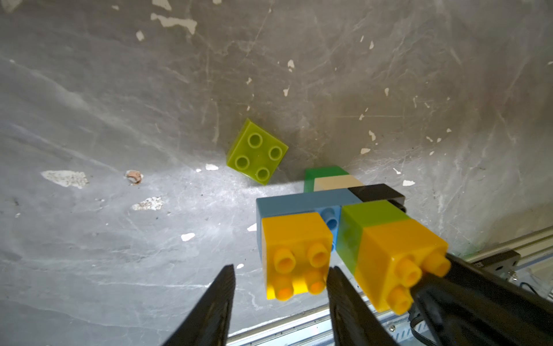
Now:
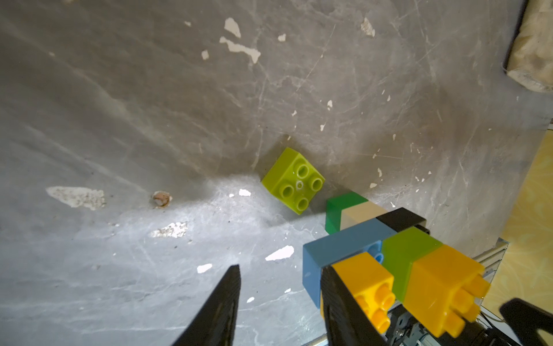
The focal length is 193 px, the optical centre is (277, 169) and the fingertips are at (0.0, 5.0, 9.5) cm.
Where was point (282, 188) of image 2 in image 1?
[236, 159]
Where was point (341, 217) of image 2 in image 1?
[314, 185]
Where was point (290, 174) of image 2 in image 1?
[242, 144]
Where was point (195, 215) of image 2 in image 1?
[167, 190]
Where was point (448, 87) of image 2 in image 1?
[467, 15]
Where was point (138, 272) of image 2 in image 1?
[130, 239]
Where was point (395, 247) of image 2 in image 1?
[354, 214]
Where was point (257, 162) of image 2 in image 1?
[218, 137]
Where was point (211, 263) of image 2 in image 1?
[193, 233]
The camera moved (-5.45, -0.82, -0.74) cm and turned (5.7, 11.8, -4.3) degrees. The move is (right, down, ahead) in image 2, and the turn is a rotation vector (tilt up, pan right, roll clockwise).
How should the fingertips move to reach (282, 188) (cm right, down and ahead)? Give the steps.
In image 1: (236, 159)
Lens distortion: small
Without the rotation = (236, 159) rotated by (-5.7, -11.8, 4.3) degrees = (192, 173)
Shift in x = 192 − 282 = -90 px
Pixels from centre = 192 − 277 = -85 px
Depth = (focal length × move right − pixels from centre × move ahead) / shift = (193 × (-5.45) − (-85) × (-0.74)) / (-90) = (-1051.85 − 62.9) / (-90) = -1114.75 / (-90) = 12.4 cm
Right of the camera = (x − centre x) × depth / focal length = (282 − 277) × 12.4 / 193 = 0.3 cm
Down from the camera = (y − centre y) × depth / focal length = (188 − 169) × 12.4 / 193 = 1.2 cm
Offset = (right, down, depth) − fingertips = (0.3, 1.2, 12.4) − (0.0, 5.0, 9.5) = (0.3, -3.8, 2.9) cm
Between the fingers? no
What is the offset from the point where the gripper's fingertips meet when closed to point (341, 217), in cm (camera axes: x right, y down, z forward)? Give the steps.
In image 1: (314, 185)
Lens distortion: small
Without the rotation = (314, 185) rotated by (-5.7, -11.8, 4.3) degrees = (272, 205)
Shift in x = 272 − 341 = -69 px
Pixels from centre = 272 − 277 = -5 px
Depth = (focal length × move right − pixels from centre × move ahead) / shift = (193 × (-5.45) − (-5) × (-0.74)) / (-69) = (-1051.85 − 3.7) / (-69) = -1055.55 / (-69) = 15.3 cm
Right of the camera ≈ 5.0 cm
Down from the camera ≈ 3.5 cm
Offset = (right, down, depth) − fingertips = (5.0, 3.5, 15.3) − (0.0, 5.0, 9.5) = (5.0, -1.5, 5.8) cm
Between the fingers? no
